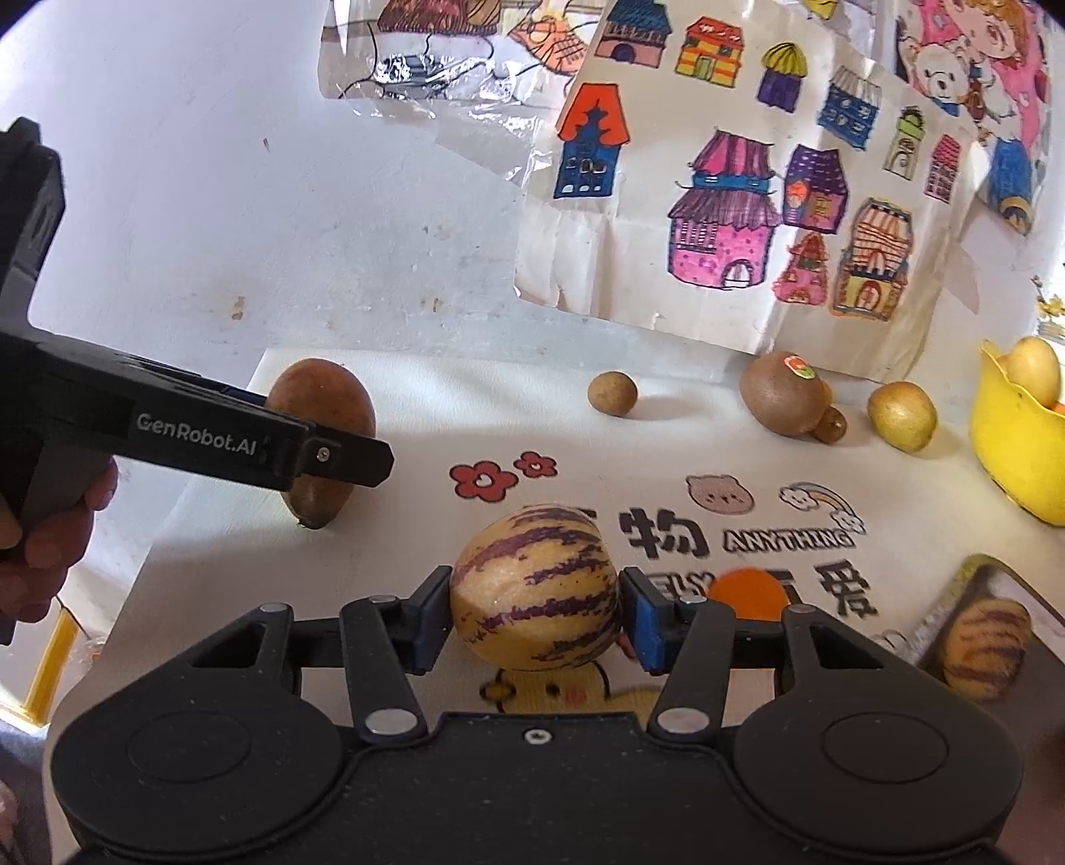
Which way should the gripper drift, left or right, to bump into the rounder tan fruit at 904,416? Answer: Right.
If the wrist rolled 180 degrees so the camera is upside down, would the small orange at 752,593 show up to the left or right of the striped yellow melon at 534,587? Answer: Left.
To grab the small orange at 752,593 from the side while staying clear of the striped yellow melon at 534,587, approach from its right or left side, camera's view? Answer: Right.
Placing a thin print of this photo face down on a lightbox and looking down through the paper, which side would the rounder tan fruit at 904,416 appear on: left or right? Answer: Left.
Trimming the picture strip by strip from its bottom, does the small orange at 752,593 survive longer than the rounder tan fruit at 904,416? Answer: No.
